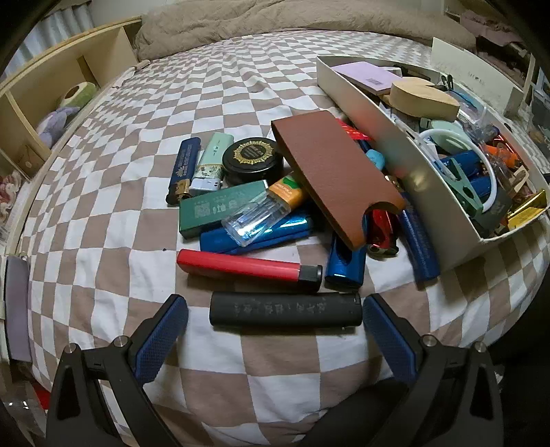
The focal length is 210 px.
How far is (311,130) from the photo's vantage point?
0.419 ft

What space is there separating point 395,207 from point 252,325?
10.1 centimetres

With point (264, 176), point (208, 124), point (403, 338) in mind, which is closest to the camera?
point (403, 338)

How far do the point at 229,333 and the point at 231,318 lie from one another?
0.012 m

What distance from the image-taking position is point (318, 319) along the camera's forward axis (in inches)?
3.82

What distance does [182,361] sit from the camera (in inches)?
3.80

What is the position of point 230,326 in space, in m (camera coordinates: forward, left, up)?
(0.100, 0.022, -0.046)

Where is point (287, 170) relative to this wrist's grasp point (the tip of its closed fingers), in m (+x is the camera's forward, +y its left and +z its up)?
(0.030, -0.012, 0.086)

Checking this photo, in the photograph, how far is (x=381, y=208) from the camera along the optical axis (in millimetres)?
111

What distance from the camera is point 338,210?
0.108 meters

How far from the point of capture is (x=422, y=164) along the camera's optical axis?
10.6cm

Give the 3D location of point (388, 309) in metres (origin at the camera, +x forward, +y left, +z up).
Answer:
(0.086, -0.056, -0.035)

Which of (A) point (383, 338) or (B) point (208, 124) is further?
(B) point (208, 124)

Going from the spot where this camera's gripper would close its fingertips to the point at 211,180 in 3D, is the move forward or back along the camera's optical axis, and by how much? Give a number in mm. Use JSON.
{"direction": "forward", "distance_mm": 22}

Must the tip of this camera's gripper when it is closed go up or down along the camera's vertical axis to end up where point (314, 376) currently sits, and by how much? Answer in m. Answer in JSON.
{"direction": "down", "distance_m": 0.040}

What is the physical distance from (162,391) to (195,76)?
520 mm

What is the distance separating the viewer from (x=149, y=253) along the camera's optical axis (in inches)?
5.18

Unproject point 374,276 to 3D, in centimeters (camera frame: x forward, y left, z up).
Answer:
(11.4, -6.1, -2.4)

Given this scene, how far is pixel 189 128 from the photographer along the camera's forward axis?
217mm

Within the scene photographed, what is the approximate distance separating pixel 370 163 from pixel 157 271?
15.3 cm

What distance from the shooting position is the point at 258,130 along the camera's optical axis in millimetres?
198

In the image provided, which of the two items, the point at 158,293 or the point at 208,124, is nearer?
the point at 158,293

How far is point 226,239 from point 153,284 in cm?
5.8

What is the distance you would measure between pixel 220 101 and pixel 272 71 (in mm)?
155

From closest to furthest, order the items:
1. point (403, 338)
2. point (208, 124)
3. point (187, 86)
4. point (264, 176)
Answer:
point (403, 338)
point (264, 176)
point (208, 124)
point (187, 86)

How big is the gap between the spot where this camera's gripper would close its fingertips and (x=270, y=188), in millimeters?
64

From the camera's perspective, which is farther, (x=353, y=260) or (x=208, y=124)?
(x=208, y=124)
